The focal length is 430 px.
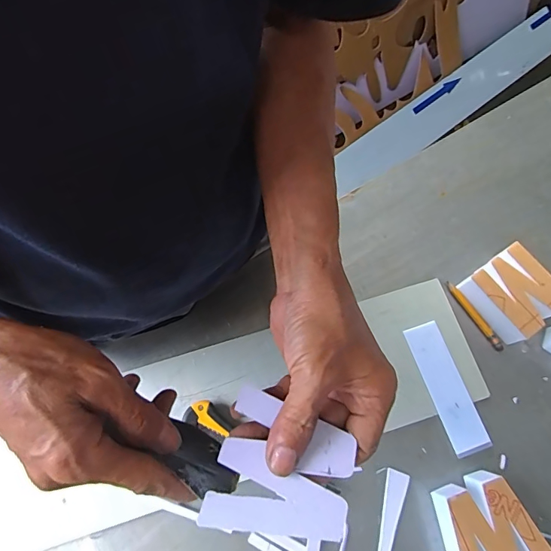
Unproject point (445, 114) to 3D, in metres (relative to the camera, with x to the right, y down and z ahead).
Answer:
(0.585, -0.553, 1.472)

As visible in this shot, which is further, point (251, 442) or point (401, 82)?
point (401, 82)

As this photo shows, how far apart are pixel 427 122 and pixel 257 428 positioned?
1453 millimetres

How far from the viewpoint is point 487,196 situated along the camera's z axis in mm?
542

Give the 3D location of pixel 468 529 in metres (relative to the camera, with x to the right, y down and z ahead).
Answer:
(0.171, 0.225, 0.378)

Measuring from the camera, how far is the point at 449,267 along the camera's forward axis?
50.9 cm

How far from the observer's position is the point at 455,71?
57.16 inches

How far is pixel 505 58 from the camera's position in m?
1.51

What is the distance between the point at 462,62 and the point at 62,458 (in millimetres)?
1671

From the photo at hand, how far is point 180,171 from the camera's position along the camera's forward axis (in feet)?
0.92

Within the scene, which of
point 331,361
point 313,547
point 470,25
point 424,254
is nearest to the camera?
point 331,361

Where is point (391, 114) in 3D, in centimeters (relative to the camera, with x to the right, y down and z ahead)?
(38.9, -54.3, 143.8)

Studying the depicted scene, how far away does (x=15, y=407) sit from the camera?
21.1 centimetres

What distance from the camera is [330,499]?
0.818 feet

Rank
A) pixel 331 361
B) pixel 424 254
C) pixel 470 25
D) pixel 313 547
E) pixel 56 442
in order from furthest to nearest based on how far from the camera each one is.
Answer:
pixel 470 25 → pixel 424 254 → pixel 313 547 → pixel 331 361 → pixel 56 442

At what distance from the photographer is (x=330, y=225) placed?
0.29 meters

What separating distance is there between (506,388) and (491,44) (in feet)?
4.77

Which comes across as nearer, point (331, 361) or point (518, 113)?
point (331, 361)

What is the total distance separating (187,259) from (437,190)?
36.0 cm

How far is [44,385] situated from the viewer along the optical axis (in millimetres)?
215

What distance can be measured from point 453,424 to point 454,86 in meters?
1.37

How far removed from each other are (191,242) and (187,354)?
184mm

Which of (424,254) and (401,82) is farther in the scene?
(401,82)
